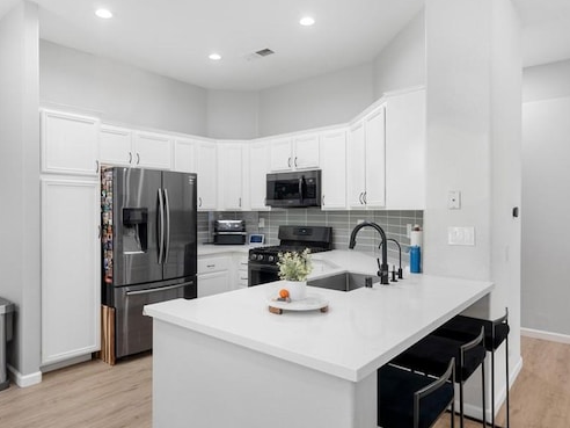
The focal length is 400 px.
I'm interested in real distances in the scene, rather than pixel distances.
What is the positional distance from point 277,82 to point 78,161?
2.79m

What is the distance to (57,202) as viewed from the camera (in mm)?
3217

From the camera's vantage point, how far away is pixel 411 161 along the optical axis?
293 cm

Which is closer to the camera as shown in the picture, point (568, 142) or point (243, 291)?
point (243, 291)

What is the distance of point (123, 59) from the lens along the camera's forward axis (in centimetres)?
424

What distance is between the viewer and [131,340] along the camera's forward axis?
11.7 feet

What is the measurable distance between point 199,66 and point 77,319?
294 cm

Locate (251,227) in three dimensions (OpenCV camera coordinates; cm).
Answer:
(-45, 19, 541)

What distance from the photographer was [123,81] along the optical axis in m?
4.37

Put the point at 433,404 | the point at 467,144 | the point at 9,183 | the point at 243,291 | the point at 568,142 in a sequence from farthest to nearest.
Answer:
the point at 568,142 → the point at 9,183 → the point at 467,144 → the point at 243,291 → the point at 433,404

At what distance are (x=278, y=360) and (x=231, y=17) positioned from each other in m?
2.96

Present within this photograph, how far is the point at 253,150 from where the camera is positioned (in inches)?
196

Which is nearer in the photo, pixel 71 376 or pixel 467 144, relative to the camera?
pixel 467 144

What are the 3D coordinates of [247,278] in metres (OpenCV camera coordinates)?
(-0.44, 0.75, 4.62)

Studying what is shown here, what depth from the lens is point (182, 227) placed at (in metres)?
3.94

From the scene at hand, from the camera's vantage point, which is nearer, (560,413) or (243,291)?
(243,291)

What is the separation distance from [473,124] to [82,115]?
3046mm

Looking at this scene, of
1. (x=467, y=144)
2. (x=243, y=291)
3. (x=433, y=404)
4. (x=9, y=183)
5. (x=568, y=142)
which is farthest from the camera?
(x=568, y=142)

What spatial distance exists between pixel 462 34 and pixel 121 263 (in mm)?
3178

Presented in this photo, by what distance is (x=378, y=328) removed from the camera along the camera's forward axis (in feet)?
5.17

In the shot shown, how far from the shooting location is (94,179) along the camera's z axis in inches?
136

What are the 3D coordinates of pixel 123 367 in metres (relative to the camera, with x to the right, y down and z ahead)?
(-1.40, 1.32, 3.43)

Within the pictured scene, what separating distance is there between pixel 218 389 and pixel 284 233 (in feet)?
11.1
